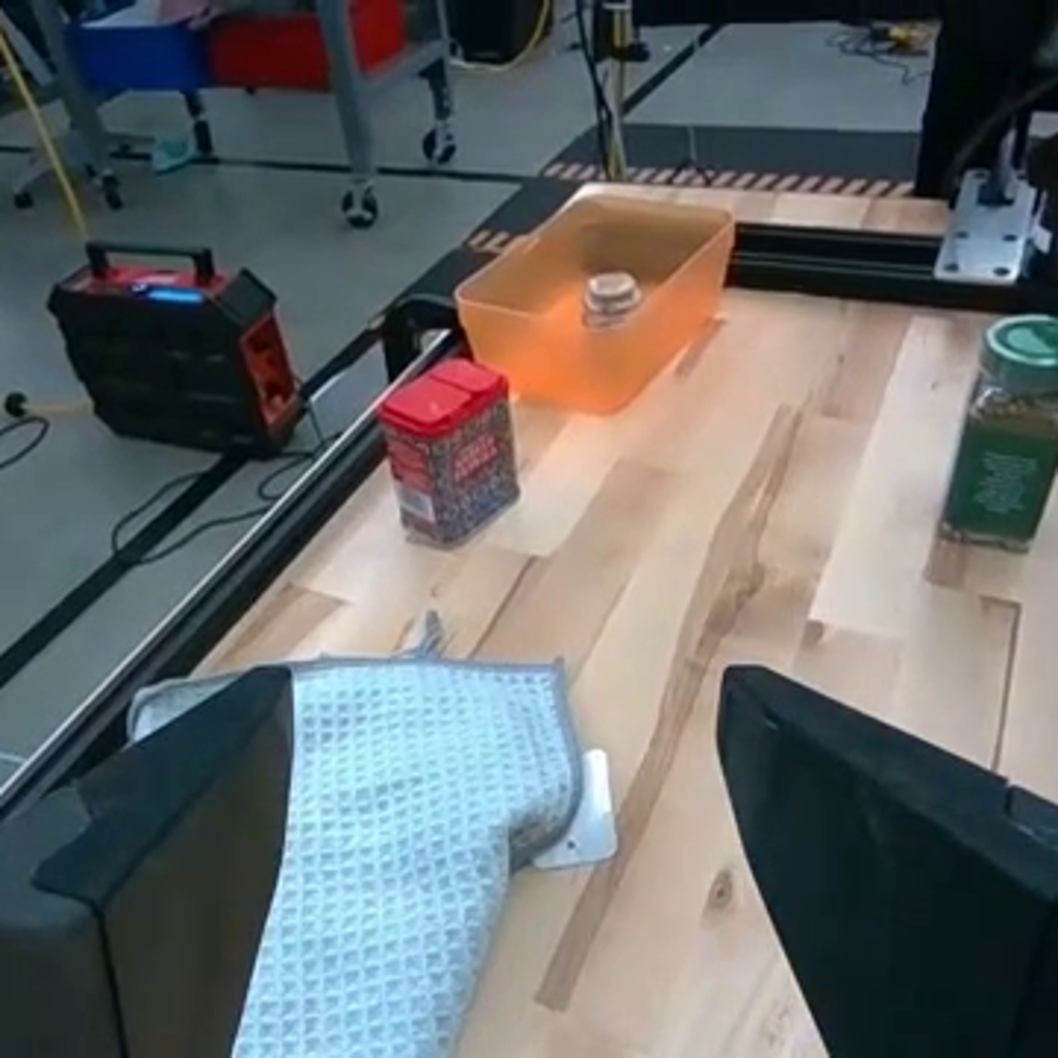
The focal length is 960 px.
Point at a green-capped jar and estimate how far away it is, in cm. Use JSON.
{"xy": [1038, 348], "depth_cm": 42.1}
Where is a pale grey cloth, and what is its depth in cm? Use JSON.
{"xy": [436, 777], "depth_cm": 39.1}
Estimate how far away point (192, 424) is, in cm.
229.0
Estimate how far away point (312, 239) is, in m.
3.326
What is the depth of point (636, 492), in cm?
55.8
